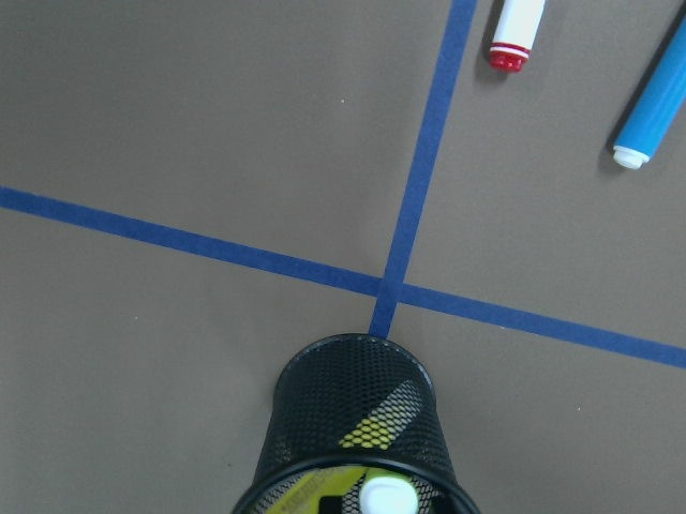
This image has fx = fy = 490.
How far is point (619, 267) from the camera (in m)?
0.230
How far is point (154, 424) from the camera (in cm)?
25.9
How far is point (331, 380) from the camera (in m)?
0.210
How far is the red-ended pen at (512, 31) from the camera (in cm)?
18.8
